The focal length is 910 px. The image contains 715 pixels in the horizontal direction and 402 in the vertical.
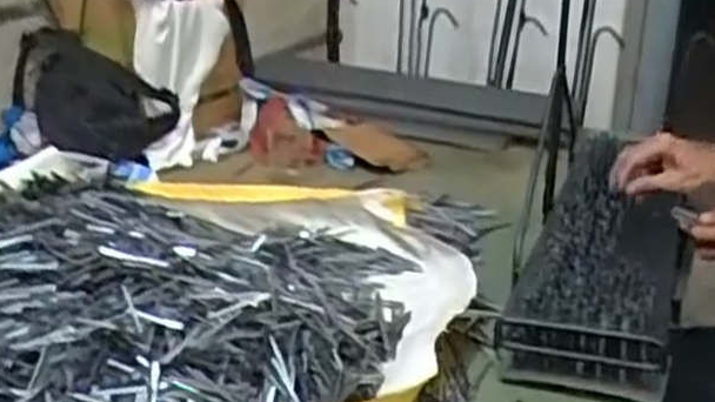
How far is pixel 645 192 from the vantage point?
42.54 inches

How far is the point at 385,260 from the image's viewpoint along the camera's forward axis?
1.102m

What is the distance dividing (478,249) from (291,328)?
0.389 m

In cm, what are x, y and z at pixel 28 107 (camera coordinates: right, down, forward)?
(-55.3, -15.7, 153.2)

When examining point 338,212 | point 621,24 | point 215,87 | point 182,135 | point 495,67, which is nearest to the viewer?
point 338,212

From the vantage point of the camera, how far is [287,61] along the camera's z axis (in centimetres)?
171.6

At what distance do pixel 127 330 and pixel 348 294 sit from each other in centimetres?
26.5

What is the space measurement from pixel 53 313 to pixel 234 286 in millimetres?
176

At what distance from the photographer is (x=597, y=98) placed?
7.173 ft

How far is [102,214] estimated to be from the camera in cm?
103.5

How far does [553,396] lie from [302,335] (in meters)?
0.235

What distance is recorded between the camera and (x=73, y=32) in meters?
1.523

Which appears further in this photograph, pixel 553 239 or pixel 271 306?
pixel 553 239

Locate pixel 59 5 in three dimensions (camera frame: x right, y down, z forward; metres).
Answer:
(-0.507, -0.333, 1.548)

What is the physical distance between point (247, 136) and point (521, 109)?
50.7 cm

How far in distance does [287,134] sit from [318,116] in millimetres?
72

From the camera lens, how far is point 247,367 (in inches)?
30.68

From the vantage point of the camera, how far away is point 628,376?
0.824 m

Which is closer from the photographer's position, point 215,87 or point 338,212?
point 338,212

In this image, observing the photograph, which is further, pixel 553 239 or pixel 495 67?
pixel 495 67

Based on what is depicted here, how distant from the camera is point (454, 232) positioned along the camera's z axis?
119.8 centimetres

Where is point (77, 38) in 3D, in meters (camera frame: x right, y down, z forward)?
(-0.466, -0.270, 1.512)

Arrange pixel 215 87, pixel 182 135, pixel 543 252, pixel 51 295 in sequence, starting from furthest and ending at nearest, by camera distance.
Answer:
1. pixel 215 87
2. pixel 182 135
3. pixel 543 252
4. pixel 51 295
